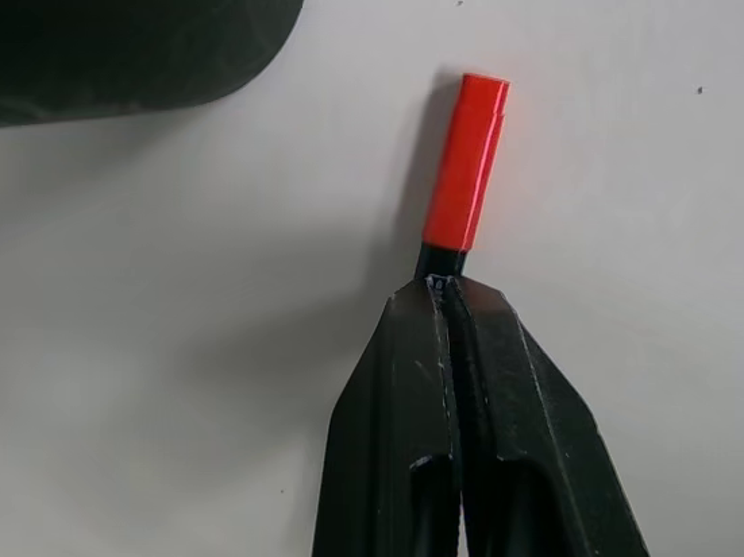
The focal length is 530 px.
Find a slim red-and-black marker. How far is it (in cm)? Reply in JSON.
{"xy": [477, 118], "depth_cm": 9.4}
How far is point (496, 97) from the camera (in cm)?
9.3
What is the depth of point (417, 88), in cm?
10.0
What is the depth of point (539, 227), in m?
0.10
